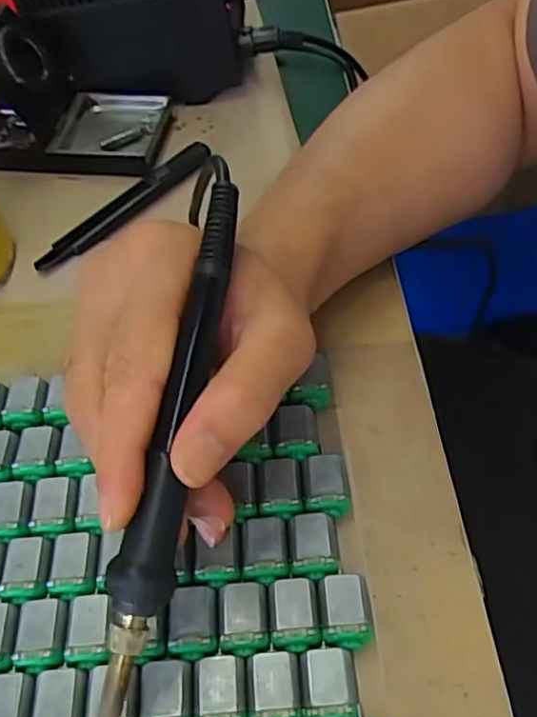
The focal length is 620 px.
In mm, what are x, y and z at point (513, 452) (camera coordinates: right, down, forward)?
(165, 65, 411)

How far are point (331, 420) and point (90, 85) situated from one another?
1.053 ft

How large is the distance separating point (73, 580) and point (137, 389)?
3.66 inches

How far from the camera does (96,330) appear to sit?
0.214 meters

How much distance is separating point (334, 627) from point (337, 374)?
0.427 feet

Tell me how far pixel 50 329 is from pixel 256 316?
0.547 ft

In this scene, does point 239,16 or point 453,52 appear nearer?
point 453,52

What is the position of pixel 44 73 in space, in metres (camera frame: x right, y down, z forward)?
(-0.143, -0.177, 0.423)

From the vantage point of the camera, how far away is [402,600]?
23.8 centimetres

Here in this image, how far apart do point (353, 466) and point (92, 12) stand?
1.116 ft

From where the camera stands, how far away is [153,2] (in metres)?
0.422

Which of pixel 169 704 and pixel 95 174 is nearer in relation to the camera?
pixel 169 704

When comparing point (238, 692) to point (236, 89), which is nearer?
point (238, 692)

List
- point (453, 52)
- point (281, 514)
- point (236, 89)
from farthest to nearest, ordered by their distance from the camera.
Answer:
point (236, 89) → point (453, 52) → point (281, 514)

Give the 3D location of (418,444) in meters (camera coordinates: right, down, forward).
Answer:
(0.070, 0.041, 0.284)

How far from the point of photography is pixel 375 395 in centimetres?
30.5

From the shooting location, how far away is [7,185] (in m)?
0.437

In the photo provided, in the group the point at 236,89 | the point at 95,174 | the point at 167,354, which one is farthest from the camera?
the point at 236,89

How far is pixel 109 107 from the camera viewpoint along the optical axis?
0.464 m

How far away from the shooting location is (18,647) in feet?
0.729

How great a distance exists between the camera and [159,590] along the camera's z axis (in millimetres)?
186

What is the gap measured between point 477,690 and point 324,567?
0.235 ft

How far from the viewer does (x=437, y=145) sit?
0.316 meters
